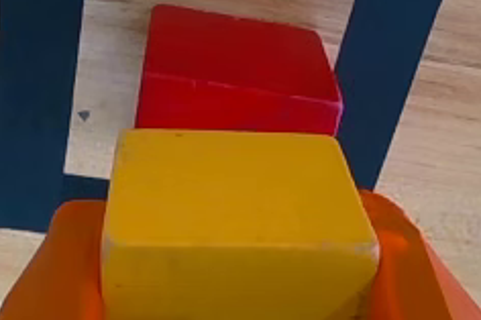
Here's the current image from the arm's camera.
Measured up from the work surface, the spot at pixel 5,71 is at 0.0 in.
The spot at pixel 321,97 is 1.5 in above the work surface.
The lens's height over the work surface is 7.1 in.
